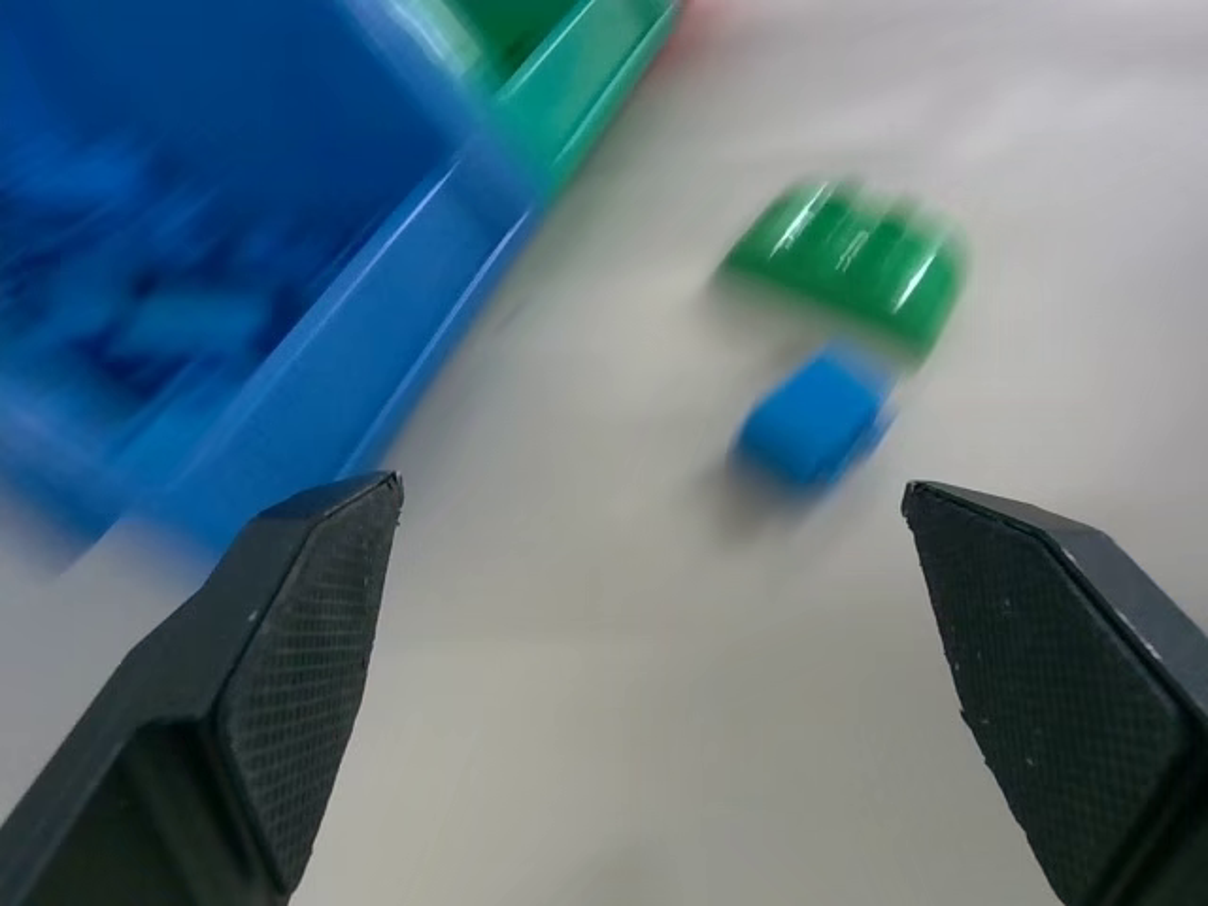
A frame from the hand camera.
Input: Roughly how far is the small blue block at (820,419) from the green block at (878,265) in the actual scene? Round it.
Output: Approx. 0.06 metres.
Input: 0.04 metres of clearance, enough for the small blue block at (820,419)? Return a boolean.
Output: True
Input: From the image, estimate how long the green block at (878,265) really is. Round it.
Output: Approx. 0.06 metres.
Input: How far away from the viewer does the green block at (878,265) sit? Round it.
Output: Approx. 0.20 metres.
